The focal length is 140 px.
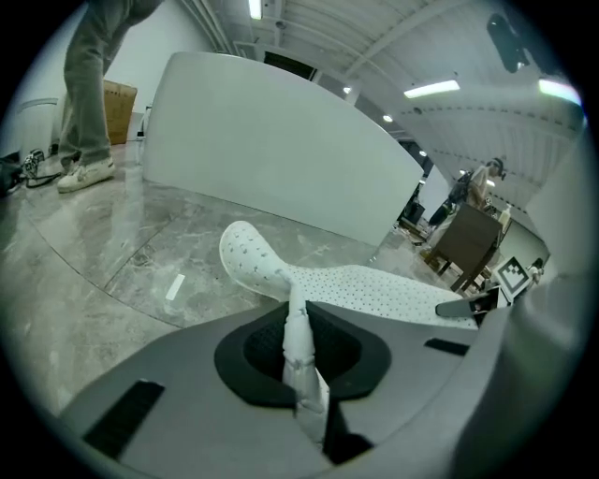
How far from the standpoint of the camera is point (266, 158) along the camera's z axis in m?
0.49

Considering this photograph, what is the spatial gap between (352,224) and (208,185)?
70.7 centimetres

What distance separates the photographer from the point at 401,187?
26.04 inches

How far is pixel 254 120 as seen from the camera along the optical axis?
0.41 metres

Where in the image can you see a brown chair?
(473, 239)

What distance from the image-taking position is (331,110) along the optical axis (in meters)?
0.42

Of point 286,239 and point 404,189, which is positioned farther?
point 404,189

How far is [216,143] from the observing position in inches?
16.60

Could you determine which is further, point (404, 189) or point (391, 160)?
point (404, 189)

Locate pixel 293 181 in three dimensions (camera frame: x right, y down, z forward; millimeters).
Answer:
(-25, -231, 557)

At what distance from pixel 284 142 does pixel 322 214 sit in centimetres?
35.7

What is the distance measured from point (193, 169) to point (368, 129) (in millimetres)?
737

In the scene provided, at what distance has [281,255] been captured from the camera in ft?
1.31

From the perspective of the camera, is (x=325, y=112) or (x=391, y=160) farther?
(x=391, y=160)

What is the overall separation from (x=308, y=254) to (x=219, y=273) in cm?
28.3

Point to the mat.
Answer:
[374,291]

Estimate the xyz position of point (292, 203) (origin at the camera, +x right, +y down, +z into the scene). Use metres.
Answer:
(-0.031, -0.148, 0.610)

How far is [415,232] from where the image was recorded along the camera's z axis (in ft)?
14.83

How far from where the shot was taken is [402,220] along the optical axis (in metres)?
4.34
